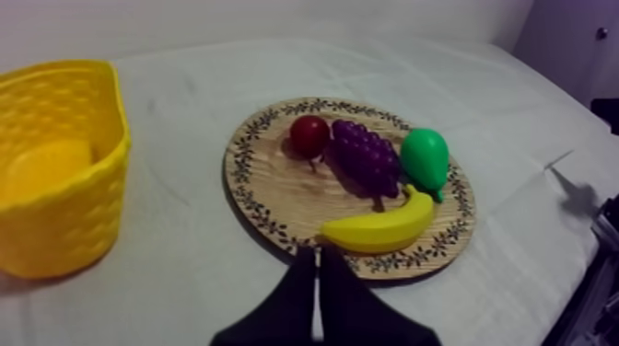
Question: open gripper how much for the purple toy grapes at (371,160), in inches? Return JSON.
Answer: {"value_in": 2.3}

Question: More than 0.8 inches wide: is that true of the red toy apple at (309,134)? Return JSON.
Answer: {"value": true}

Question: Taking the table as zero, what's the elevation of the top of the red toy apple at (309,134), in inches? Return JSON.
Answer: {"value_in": 1.9}

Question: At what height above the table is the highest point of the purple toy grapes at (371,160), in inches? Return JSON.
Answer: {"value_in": 2.2}

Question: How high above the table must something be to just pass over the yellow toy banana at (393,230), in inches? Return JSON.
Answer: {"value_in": 1.7}

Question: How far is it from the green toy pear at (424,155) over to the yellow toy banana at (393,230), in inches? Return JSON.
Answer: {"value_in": 5.2}

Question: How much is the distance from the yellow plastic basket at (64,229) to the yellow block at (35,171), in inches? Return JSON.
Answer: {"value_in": 7.4}

